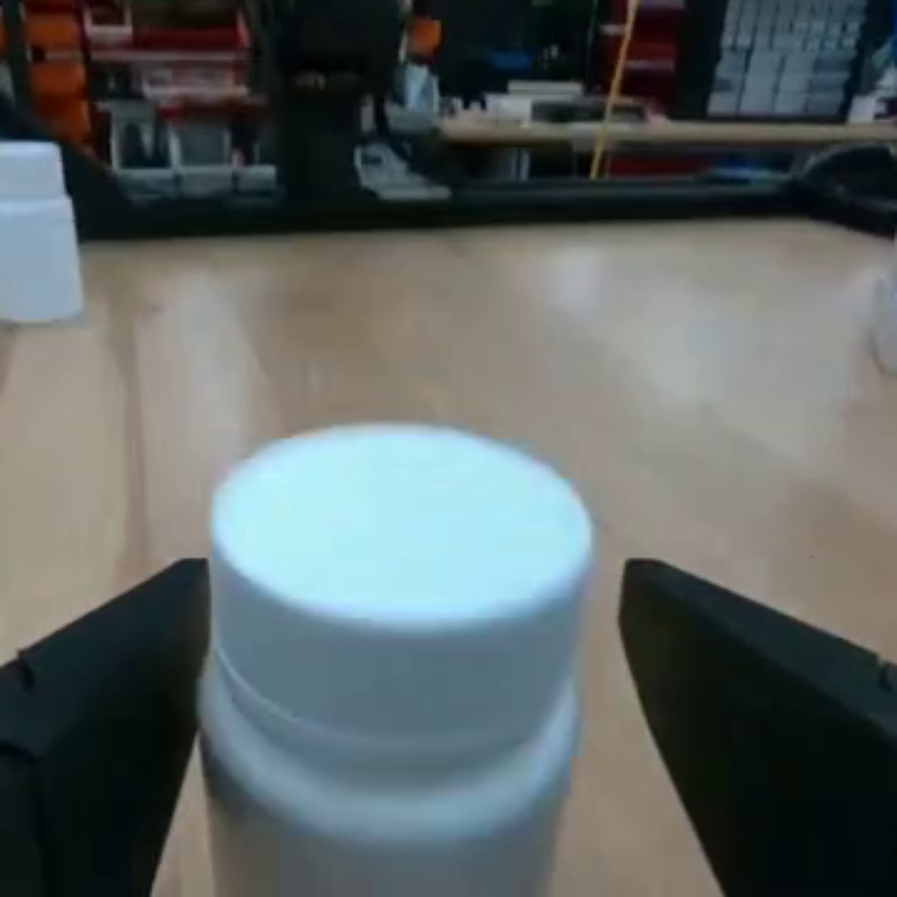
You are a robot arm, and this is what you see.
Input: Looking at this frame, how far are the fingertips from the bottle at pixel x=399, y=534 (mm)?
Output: 40
